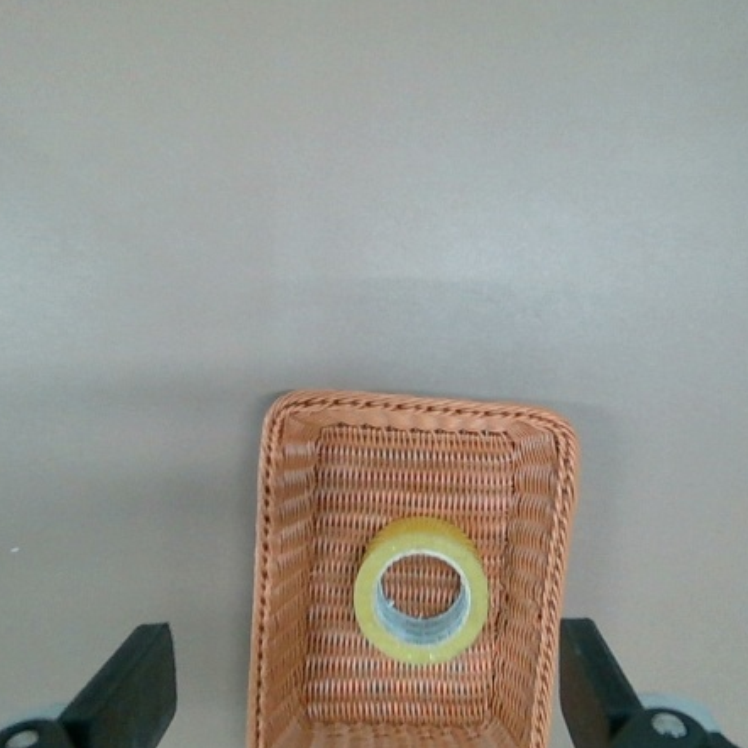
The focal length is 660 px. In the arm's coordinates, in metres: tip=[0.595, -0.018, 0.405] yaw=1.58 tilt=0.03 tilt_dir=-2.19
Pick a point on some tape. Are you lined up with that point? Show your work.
Tape: pixel (418, 640)
Going straight down, the gripper lands at: (403, 420)
Offset right in the image ~ 0.011 m
Offset up in the image ~ -0.183 m
Image right, in the arm's axes = (cos(yaw), sin(yaw)) = (cos(1.58), sin(1.58)) = (-0.009, 1.000)
Image up, in the arm's axes = (-sin(yaw), cos(yaw)) = (-1.000, -0.009)
Move = offset right * image right + offset up * image up = 0.011 * (-0.009, 1.000) + (-0.183) * (-1.000, -0.009) = (0.183, 0.013) m
New position = tip + move = (0.595, -0.018) + (0.183, 0.013) = (0.778, -0.005) m
Distance to move = sqrt(0.183**2 + 0.013**2) = 0.183 m
Lined up (within 0.02 m)? 0.183 >= 0.02, so no
